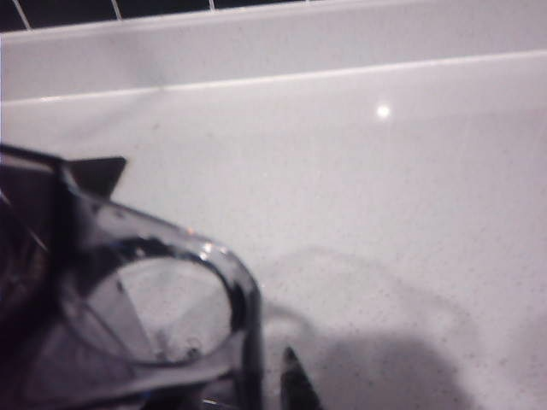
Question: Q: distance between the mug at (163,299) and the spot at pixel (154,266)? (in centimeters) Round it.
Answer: 2 centimeters or so.

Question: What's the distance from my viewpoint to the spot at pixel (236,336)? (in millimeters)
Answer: The depth is 157 millimeters.

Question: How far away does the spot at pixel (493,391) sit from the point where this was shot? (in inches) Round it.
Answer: 5 inches.

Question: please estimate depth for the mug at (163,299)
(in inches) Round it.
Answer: It's roughly 7 inches from the lens.

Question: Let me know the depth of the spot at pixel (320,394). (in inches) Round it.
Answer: It's roughly 5 inches from the lens.

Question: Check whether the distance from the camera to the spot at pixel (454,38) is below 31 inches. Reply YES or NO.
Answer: YES

